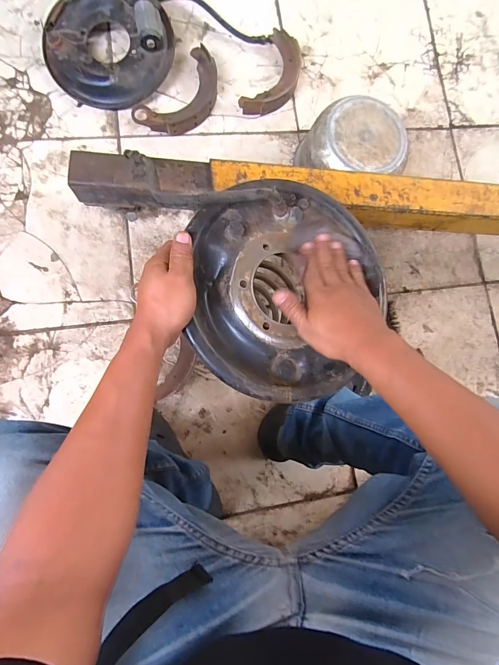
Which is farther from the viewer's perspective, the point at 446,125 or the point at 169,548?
the point at 446,125

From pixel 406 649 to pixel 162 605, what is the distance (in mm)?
229

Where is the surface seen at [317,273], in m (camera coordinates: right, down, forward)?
(0.082, -0.071, 0.410)

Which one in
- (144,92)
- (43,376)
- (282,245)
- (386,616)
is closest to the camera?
(386,616)

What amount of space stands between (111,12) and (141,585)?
3.282ft

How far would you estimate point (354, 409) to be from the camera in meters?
0.517

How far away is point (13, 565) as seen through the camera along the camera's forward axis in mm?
221

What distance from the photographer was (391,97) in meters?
0.825

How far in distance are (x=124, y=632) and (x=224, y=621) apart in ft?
0.289

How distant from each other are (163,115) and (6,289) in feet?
1.572

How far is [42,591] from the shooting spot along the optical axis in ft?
0.690

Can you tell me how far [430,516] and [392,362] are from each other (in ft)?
0.535

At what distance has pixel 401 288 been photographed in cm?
77.4

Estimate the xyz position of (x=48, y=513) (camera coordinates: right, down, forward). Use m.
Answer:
(-0.138, 0.124, 0.235)

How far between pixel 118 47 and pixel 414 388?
91.7 cm

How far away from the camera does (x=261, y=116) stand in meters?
0.775

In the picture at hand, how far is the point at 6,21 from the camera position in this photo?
0.715 meters

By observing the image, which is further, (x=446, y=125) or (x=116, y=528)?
(x=446, y=125)

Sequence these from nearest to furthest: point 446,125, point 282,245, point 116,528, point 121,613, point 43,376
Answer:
point 116,528 < point 121,613 < point 282,245 < point 43,376 < point 446,125

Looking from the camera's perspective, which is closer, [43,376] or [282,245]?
[282,245]

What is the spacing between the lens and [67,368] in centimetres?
66.8

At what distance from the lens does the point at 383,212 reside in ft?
2.030

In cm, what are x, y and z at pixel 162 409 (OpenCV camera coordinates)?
(-17.0, 14.9, 66.4)
